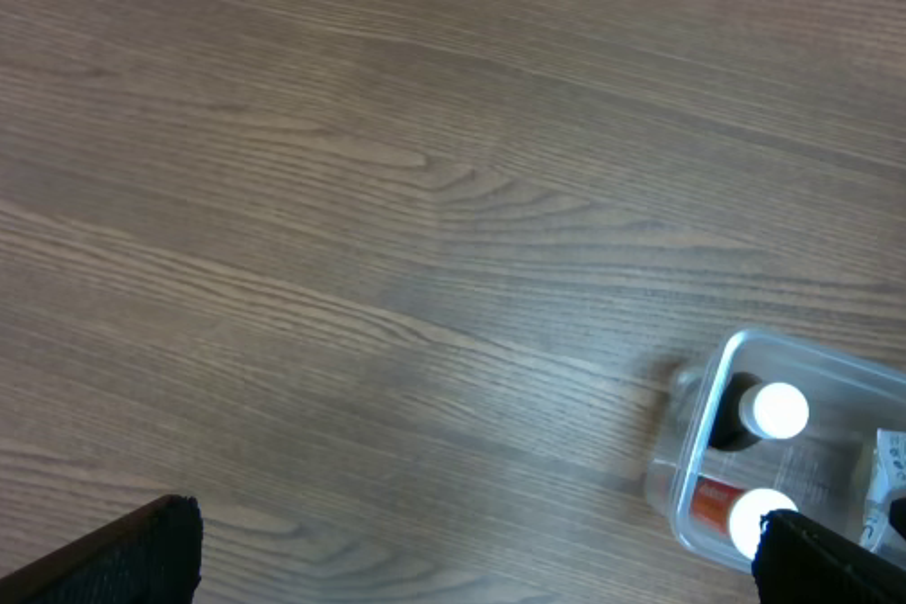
Input: How far apart are the fingertips and the container seen at (867, 398) in cm? Just the number.
Output: 44.0
